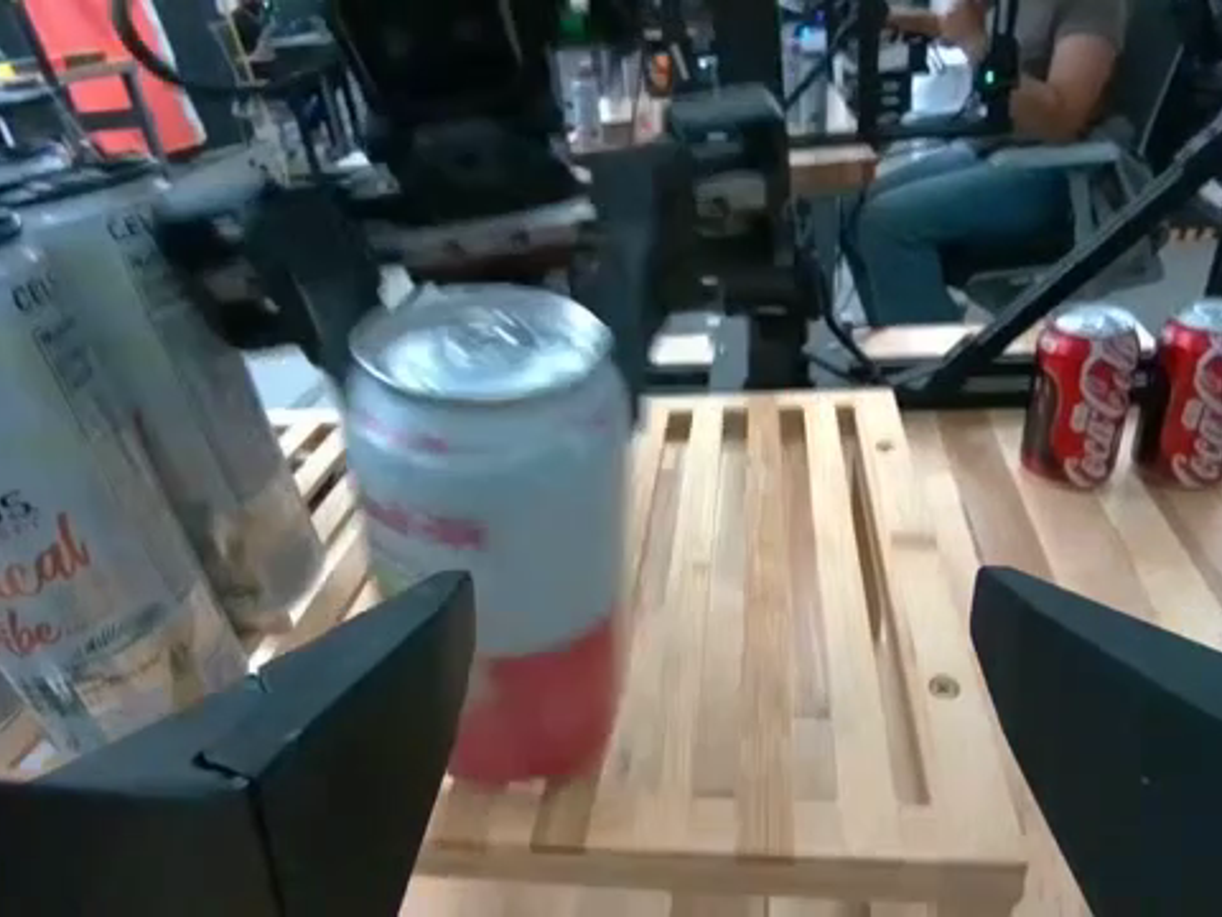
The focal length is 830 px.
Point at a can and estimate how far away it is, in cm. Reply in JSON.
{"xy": [484, 390], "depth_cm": 17.5}
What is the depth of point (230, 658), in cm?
25.4
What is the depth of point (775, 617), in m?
0.281
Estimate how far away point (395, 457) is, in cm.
17.6
